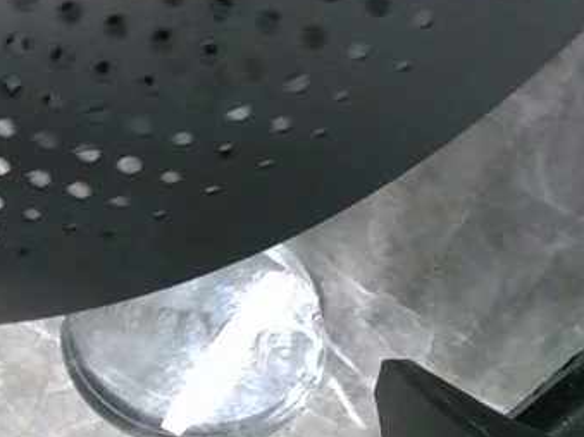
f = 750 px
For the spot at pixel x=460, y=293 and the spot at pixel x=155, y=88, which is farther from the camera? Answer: spot at pixel x=460, y=293
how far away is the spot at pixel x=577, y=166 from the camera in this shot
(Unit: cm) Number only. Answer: 15.3
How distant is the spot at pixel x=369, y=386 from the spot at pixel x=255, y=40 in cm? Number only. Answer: 11.7
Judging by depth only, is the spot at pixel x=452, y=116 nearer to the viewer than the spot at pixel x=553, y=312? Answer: yes
